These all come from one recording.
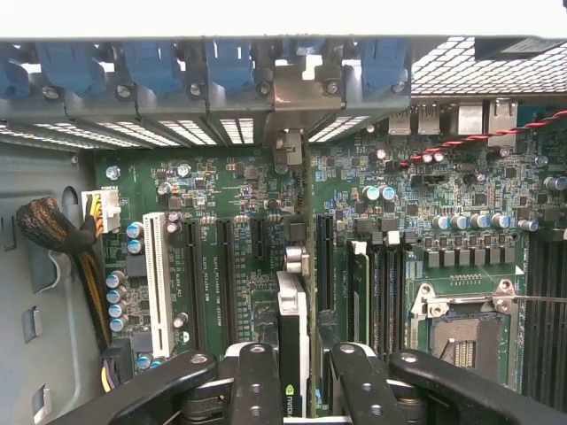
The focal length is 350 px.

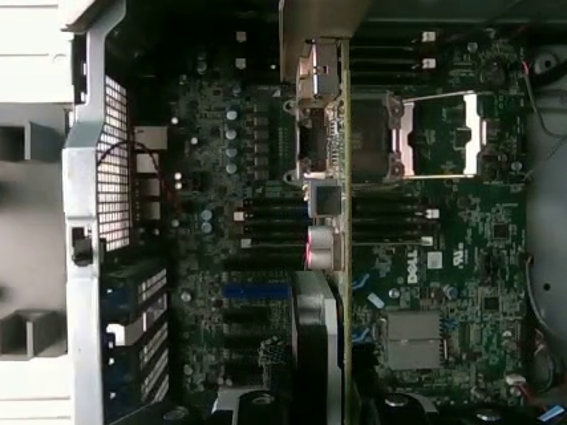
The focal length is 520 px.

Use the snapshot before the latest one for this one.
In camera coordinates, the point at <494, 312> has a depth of 0.24m.
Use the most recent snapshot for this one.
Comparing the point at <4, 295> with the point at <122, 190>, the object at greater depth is the point at <4, 295>.
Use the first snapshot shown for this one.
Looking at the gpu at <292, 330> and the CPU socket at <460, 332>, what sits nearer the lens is the gpu.
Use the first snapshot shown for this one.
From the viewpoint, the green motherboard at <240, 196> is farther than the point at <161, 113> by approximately 0.11m.
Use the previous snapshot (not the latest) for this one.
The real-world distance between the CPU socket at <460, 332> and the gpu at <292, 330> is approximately 0.15m.
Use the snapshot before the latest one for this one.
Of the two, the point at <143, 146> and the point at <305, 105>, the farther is the point at <143, 146>.
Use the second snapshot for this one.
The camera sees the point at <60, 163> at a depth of 0.43m.
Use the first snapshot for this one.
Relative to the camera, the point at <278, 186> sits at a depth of 0.22m.
